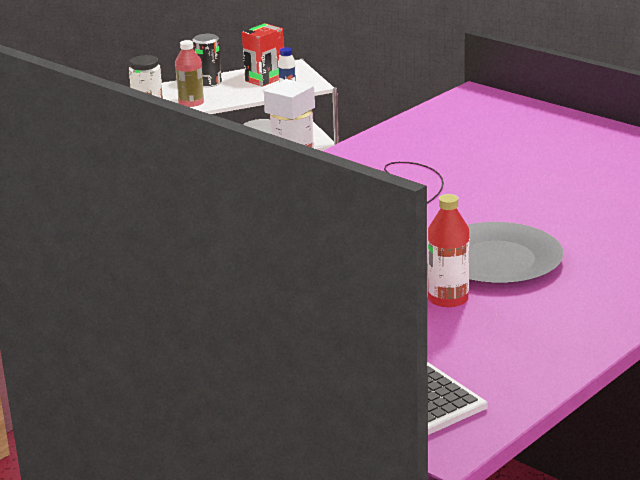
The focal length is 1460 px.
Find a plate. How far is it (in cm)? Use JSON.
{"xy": [510, 252], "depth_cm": 246.2}
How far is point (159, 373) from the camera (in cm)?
211.8
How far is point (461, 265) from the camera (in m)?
2.285
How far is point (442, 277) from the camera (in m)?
2.291
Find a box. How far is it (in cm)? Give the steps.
Location: (289, 99)
Endpoints: (264, 99), (314, 99)
Size in pixels = 314 − 264 = 50 px
Actual size ≈ 8.7 cm
Depth = focal length × actual size ÷ size in pixels = 1460 × 8.7 ÷ 50 = 254.0 cm
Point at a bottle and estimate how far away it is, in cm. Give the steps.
Location: (448, 255)
Endpoints: (448, 194), (448, 306)
Size in pixels = 306 − 194 = 112 px
Actual size ≈ 18.2 cm
Depth = focal length × actual size ÷ size in pixels = 1460 × 18.2 ÷ 112 = 237.2 cm
